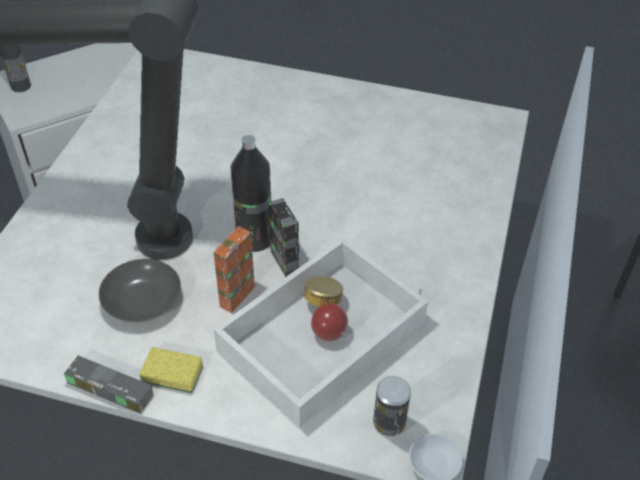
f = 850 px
the can at (323,291) range from camera (m): 1.83
depth at pixel (21,371) (m): 1.77
sensor-to-bowl at (139,290) distance (m): 1.91
estimated depth of the bottle at (252,192) (m): 1.86
pixel (166,252) z-depth (m): 1.96
depth of pixel (334,256) (m): 1.93
farther item, pixel (3,132) vs pixel (244,362): pixel (3,132)
